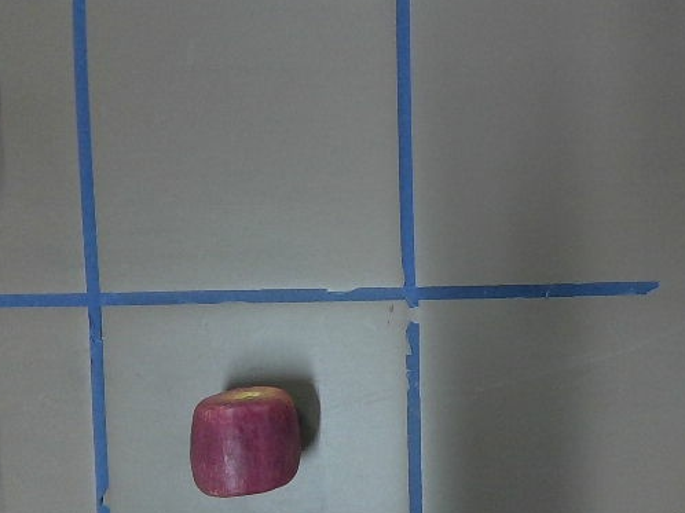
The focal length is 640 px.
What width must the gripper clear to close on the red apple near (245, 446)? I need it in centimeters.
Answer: About 7.2 centimeters across.
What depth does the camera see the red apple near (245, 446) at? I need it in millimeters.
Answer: Approximately 429 millimeters.
